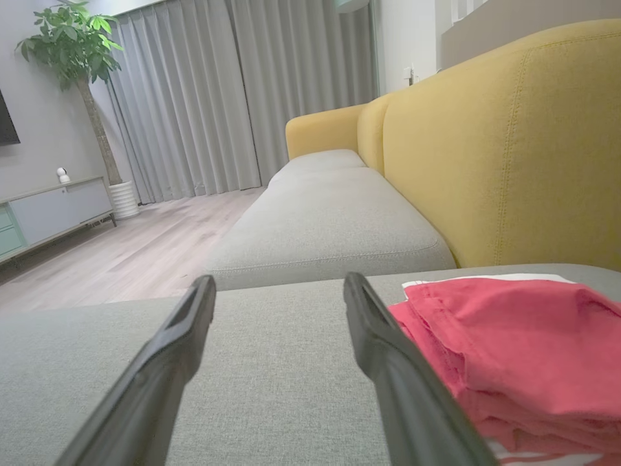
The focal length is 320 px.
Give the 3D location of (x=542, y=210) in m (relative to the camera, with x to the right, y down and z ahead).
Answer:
(0.362, -0.034, 0.537)

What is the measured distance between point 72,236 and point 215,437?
336.3 centimetres

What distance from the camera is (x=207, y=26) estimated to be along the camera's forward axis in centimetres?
338.8

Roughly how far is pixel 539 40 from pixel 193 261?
1615 millimetres

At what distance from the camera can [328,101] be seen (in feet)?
11.889

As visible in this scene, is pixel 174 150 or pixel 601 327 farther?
pixel 174 150

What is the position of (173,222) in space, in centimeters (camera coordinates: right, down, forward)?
(-122.8, -9.8, 274.8)

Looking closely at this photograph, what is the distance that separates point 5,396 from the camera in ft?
0.938

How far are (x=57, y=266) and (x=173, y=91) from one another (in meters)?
2.454

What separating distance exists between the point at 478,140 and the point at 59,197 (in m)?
2.818

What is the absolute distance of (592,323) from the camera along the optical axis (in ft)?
0.753

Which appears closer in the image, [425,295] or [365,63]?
[425,295]

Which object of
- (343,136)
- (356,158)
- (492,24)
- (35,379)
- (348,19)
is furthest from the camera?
(348,19)

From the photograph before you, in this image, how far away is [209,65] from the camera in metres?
3.508

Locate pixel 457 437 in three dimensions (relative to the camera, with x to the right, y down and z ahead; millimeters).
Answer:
(26, 37, 57)

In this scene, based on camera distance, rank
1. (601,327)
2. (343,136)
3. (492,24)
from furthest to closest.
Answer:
(343,136), (492,24), (601,327)

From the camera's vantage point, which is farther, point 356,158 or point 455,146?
point 356,158

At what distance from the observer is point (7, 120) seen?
2195 millimetres

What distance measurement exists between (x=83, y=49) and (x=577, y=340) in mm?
3799

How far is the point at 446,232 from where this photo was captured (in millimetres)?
739

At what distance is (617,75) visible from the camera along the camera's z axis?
0.477 m

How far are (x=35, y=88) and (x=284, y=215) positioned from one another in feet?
10.282

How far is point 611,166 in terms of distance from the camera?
0.507 meters
